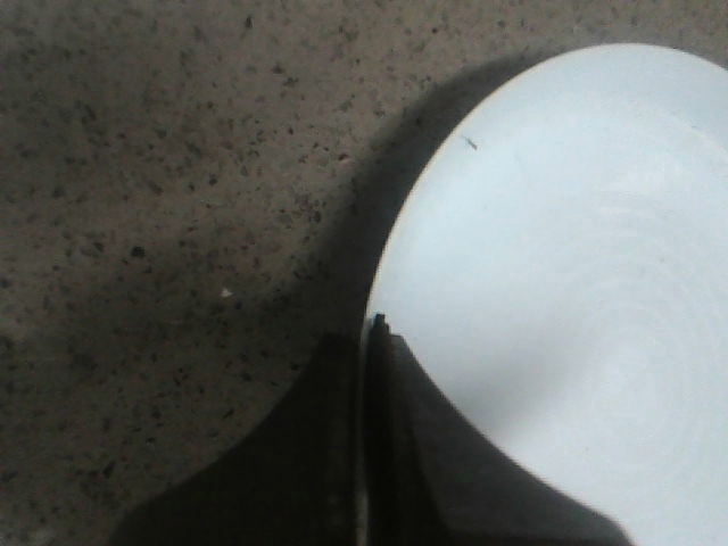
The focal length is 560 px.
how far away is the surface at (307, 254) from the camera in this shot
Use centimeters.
Approximately 14.1 centimeters.
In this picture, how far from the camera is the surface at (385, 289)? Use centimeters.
Approximately 14.4 centimeters.
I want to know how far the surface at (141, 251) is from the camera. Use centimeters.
Approximately 12.6 centimeters.
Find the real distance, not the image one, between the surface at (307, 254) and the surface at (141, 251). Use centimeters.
Approximately 3.9 centimeters.
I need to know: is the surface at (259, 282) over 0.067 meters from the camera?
Yes.
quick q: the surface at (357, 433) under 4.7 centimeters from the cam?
No.
